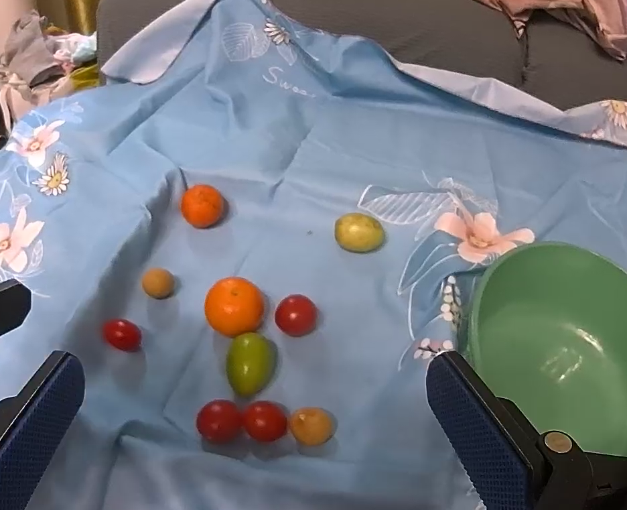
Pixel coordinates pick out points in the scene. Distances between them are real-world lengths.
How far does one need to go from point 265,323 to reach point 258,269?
59 millimetres

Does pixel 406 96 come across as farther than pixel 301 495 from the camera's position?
Yes

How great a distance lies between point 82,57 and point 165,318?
656 millimetres

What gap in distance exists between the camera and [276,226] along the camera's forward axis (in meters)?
0.408

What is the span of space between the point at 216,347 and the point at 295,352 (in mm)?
62

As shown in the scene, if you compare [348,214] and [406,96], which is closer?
[348,214]

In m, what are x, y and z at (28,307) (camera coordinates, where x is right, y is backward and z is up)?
(-0.100, -0.121, -0.020)

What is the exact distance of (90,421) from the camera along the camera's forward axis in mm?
221

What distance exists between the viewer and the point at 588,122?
51.4cm

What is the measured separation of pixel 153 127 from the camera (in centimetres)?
51.2

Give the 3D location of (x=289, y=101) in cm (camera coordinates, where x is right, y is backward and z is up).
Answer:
(-3.2, -56.5, 22.0)

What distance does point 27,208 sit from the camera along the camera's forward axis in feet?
1.257

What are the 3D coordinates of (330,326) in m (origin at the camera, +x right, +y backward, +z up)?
(0.014, -0.331, -0.058)

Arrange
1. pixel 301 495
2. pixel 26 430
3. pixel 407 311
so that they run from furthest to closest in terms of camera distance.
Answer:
1. pixel 407 311
2. pixel 301 495
3. pixel 26 430

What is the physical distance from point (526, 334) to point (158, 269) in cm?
32.1

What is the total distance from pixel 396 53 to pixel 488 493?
62.8 cm

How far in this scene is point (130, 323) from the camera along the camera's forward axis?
29.7 cm

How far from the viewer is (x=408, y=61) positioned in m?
0.584

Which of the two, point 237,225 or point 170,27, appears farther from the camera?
point 170,27

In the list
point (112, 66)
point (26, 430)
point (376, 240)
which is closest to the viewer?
point (26, 430)

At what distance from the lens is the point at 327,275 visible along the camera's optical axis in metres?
0.369

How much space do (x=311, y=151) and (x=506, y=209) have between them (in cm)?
23.9

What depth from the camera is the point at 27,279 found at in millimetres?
328
